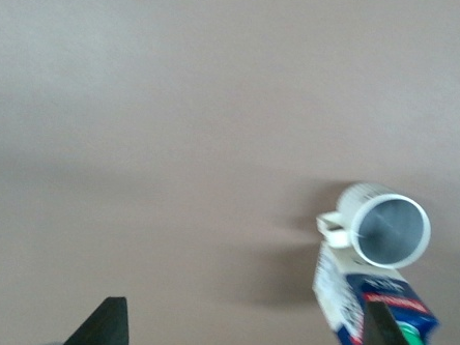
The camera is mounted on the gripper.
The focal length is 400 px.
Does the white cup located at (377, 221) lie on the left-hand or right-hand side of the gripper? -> Right
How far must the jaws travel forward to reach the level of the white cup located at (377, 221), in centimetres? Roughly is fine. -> Around 36 centimetres
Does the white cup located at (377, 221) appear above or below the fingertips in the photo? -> Above
